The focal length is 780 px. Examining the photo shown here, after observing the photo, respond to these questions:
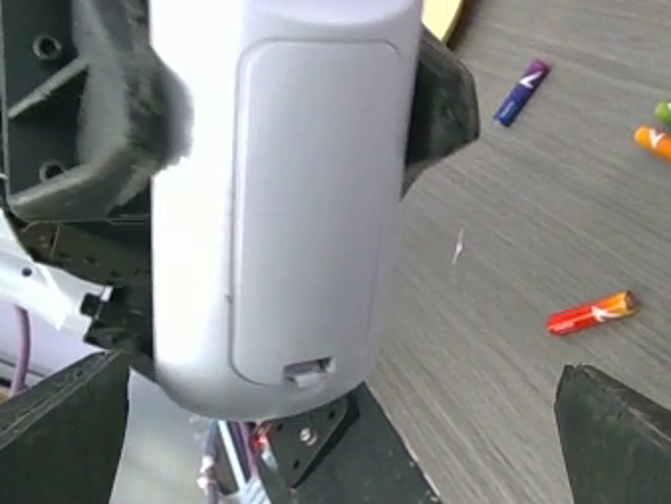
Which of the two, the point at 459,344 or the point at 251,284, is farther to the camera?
the point at 459,344

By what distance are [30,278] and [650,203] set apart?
32.8 centimetres

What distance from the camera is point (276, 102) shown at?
119 mm

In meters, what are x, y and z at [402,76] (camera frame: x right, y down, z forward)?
(0.011, -0.028, 0.127)

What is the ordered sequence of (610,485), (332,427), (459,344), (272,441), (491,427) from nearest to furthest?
(610,485) → (491,427) → (459,344) → (332,427) → (272,441)

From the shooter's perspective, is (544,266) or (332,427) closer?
(544,266)

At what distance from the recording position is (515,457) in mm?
352

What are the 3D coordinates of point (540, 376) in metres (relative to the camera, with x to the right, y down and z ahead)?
(0.096, 0.058, 0.360)

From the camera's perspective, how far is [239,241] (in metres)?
0.126

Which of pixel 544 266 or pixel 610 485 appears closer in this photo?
pixel 610 485

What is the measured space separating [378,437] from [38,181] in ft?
0.980

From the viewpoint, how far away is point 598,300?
341 mm

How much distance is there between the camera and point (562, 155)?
1.368 ft

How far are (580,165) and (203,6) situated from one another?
1.064 feet

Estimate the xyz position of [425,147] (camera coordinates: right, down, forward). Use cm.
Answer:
(1.6, -1.8, 13.8)

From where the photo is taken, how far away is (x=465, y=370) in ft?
1.325

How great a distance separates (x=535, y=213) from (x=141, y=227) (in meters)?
0.212

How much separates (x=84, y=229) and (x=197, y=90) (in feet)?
0.669

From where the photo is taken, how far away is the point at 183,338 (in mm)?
136

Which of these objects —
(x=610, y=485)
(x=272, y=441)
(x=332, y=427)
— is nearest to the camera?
(x=610, y=485)

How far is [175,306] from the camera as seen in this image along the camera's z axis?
0.444 ft

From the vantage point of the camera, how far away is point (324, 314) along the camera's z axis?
0.451 feet

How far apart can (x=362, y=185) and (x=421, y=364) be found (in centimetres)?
31.7
